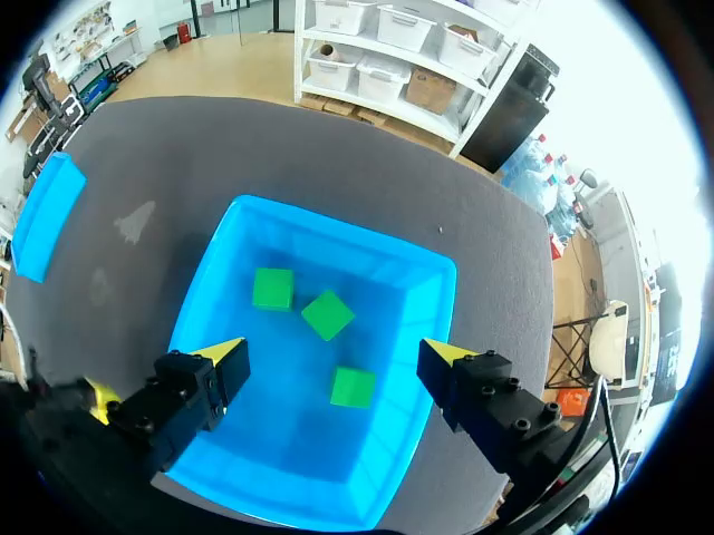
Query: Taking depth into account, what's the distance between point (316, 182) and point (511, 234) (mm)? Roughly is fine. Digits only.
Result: 267
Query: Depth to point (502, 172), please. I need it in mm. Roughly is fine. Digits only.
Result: 1218
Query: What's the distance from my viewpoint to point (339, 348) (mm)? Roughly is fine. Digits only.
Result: 191
